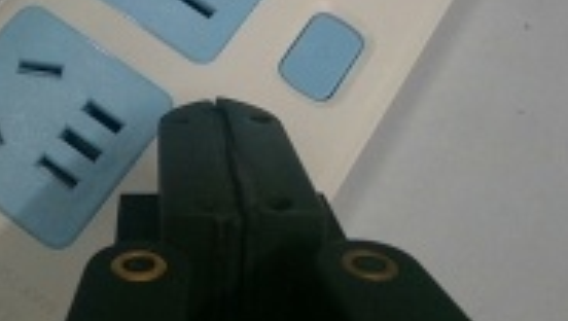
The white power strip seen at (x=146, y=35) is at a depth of 0.12 m.
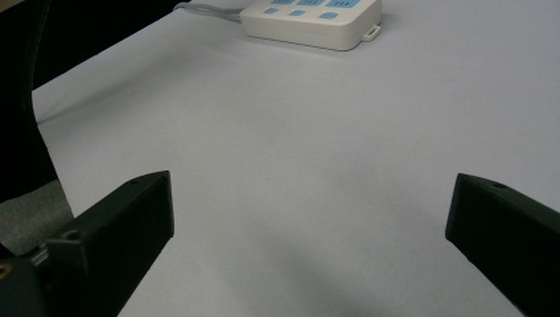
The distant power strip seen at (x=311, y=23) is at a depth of 0.29 m.
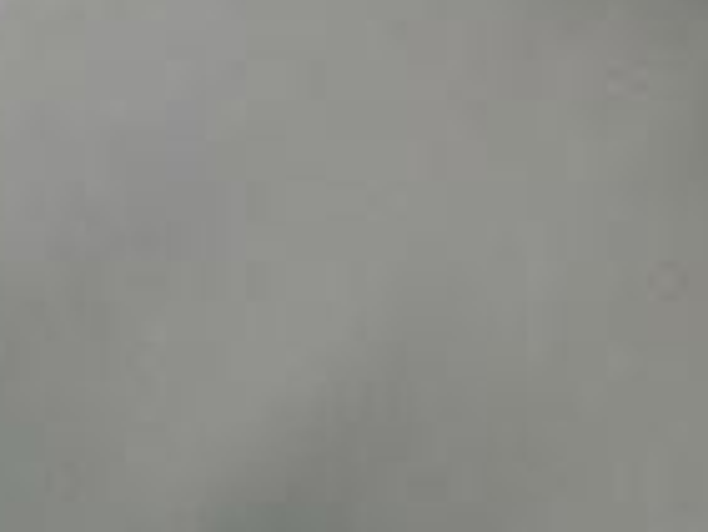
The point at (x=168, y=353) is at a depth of 0.22 m.
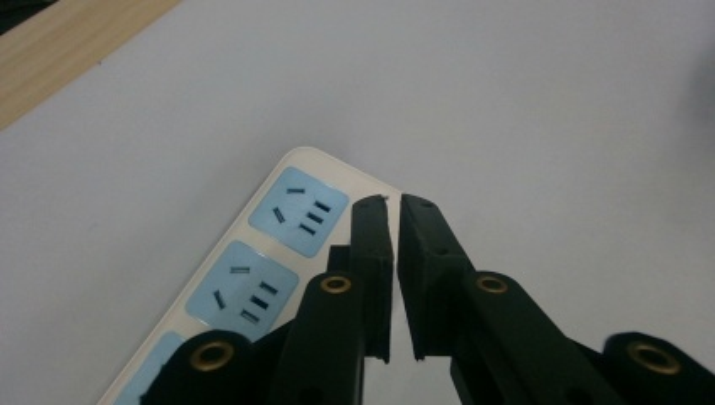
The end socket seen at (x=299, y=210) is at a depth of 0.16 m.
